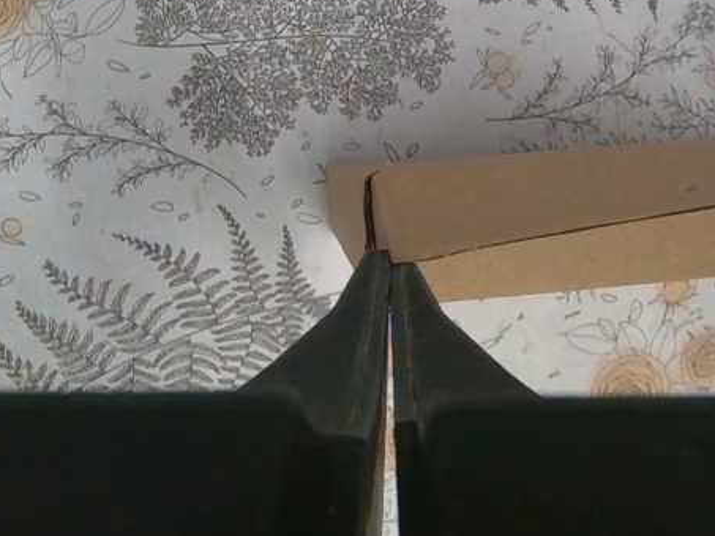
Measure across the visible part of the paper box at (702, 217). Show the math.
Actual size ≈ 3.8 cm
Edges: (697, 143), (706, 277)
Size in the image = √((706 - 697)² + (277 - 143)²) = 134 px
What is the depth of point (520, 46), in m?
0.300
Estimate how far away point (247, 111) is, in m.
0.282
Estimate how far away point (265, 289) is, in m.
0.286
